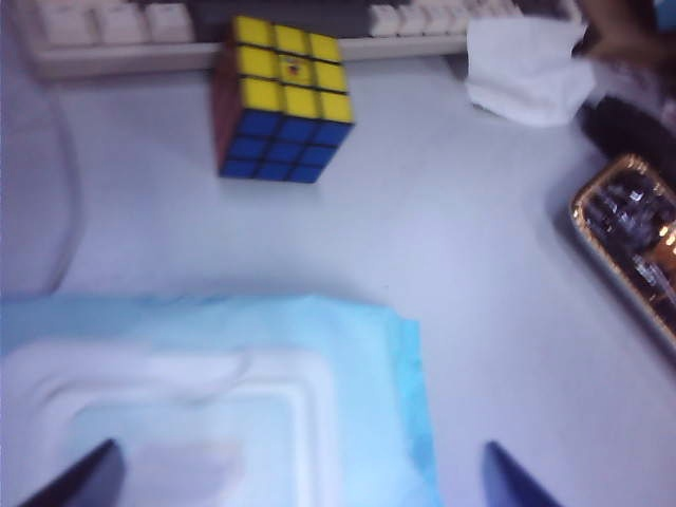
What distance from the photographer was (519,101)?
398 millimetres

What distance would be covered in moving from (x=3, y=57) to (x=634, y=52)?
1.863 feet

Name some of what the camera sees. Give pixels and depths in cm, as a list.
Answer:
- sky blue wet wipes packet (211, 423): 16.2 cm

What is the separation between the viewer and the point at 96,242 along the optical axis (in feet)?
0.72

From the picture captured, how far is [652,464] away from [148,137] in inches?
14.16

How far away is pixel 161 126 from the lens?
0.26 meters

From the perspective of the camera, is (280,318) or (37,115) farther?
(37,115)

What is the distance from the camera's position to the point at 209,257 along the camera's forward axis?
0.24m

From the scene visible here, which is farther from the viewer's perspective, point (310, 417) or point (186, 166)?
point (186, 166)

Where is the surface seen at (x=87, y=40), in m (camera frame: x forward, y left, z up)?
(0.231, 0.125, 0.103)

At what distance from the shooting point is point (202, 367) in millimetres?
164

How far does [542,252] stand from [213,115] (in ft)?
0.78

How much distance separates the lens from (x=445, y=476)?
24.3 cm

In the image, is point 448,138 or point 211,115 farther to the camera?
point 448,138

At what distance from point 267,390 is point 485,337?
16.0cm

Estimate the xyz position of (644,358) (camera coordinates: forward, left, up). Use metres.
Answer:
(0.341, -0.211, -0.074)

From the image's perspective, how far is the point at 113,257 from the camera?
0.22 metres

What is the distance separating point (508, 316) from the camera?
30.3 centimetres
